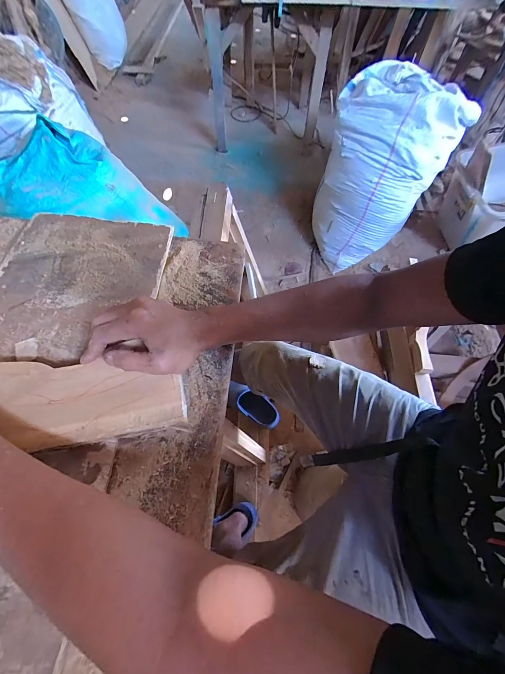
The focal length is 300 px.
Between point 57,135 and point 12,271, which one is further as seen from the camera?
point 57,135

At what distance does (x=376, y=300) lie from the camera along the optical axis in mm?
377

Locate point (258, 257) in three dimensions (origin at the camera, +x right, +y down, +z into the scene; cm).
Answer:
(3.4, -42.8, 160.4)

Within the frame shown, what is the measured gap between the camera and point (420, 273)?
35.7 cm

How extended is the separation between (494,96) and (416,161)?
644 mm

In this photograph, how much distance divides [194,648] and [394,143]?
4.447ft

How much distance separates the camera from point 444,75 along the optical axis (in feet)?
6.57

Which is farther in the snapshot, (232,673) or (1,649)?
(1,649)

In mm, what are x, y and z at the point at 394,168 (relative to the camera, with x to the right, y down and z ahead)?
(540, -638, 1126)

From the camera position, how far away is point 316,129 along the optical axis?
6.027 ft

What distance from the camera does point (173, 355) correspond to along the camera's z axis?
333mm

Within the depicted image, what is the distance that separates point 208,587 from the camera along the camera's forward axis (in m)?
0.18

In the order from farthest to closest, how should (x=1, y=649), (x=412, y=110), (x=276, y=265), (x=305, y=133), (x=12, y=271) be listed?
(x=305, y=133)
(x=276, y=265)
(x=412, y=110)
(x=12, y=271)
(x=1, y=649)

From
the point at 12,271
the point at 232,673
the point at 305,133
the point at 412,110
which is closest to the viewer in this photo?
the point at 232,673

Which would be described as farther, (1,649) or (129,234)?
(129,234)

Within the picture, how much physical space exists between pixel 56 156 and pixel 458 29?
2.18 metres

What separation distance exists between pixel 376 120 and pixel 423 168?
25.8cm

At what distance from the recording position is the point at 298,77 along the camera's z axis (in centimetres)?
187.5

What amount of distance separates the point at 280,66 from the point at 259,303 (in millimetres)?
2278

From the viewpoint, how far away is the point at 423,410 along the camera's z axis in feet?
1.86

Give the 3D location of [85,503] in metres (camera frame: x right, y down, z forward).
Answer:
(-0.129, 0.128, 0.229)

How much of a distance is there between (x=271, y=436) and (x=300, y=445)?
0.372 feet

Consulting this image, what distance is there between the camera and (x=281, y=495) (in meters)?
1.03
